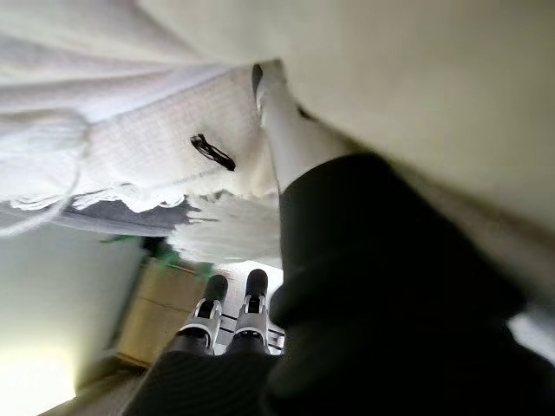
1. Estimate depth: point [122, 388].
roughly 1146 millimeters
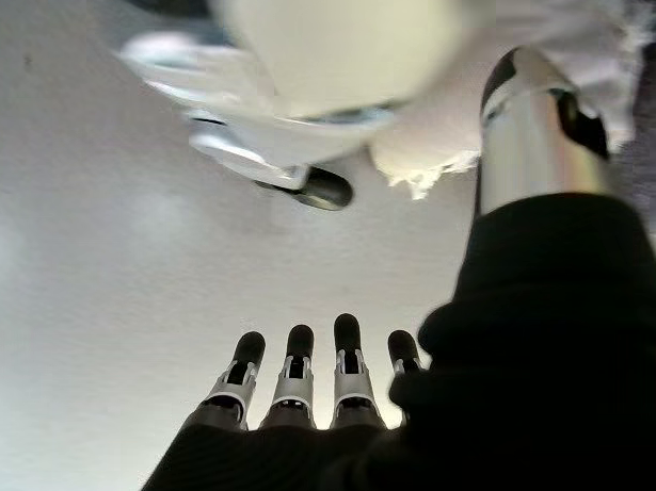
2. Estimate depth: point [185, 119].
roughly 526 millimeters
